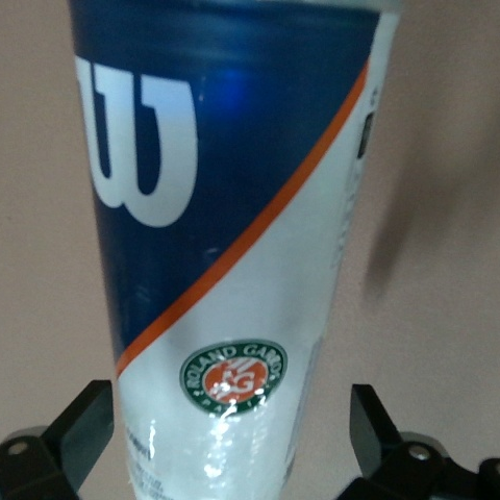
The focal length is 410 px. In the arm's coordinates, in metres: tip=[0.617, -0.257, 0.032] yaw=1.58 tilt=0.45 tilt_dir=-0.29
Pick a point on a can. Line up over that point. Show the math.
Can: pixel (224, 261)
Going straight down, the gripper lands at: (232, 407)
Offset right in the picture ≈ 0.010 m
Offset up in the picture ≈ 0.091 m
Picture right, in the arm's axes = (cos(yaw), sin(yaw)) = (cos(1.58), sin(1.58)) = (-0.009, 1.000)
Picture up, in the arm's axes = (-sin(yaw), cos(yaw)) = (-1.000, -0.009)
Move = offset right · picture right + offset up · picture up = 0.010 · (-0.009, 1.000) + 0.091 · (-1.000, -0.009) = (-0.091, 0.009) m
New position = tip + move = (0.617, -0.257) + (-0.091, 0.009) = (0.526, -0.248) m
Length of the move = √((-0.091)² + 0.009²) = 0.091 m
Lined up already (within 0.02 m)? 0.091 ≥ 0.02, so no
